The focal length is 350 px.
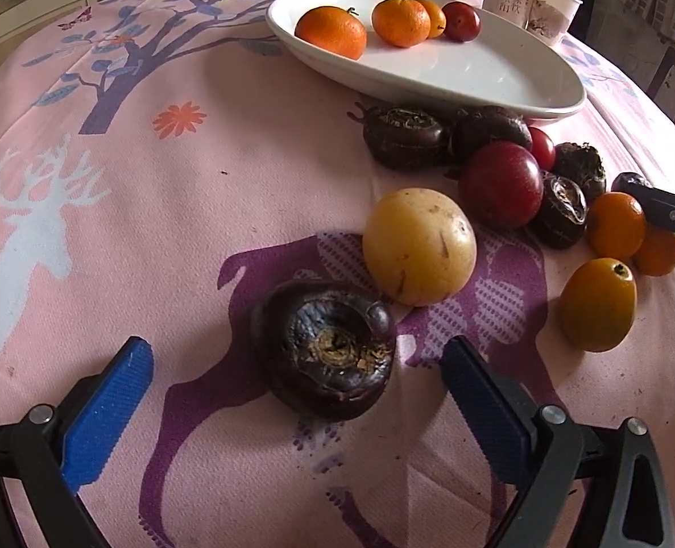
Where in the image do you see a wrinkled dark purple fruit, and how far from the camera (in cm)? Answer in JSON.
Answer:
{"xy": [327, 348], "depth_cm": 9.8}

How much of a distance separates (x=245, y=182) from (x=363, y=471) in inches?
5.01

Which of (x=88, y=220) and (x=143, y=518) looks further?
(x=88, y=220)

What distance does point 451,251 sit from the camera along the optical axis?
10.8cm

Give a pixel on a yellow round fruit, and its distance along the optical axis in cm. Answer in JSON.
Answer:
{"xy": [421, 246], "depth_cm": 10.7}

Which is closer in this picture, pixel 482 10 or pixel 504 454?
pixel 504 454

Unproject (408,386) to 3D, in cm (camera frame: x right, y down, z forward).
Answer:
(2.4, 3.8, 11.2)

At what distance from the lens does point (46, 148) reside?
0.152 meters

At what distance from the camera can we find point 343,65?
154mm

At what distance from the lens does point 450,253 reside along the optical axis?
4.25 inches

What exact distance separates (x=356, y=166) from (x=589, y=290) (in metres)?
0.118

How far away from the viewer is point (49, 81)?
0.195m

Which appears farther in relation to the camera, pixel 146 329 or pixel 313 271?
pixel 313 271

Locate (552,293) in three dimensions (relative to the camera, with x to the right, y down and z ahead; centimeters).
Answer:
(9.7, 1.1, 13.6)

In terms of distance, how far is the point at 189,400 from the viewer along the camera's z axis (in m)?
0.102

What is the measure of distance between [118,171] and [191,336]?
102 mm

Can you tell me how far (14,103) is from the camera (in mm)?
172

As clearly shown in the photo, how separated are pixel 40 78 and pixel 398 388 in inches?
14.73

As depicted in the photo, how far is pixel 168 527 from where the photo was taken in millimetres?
78
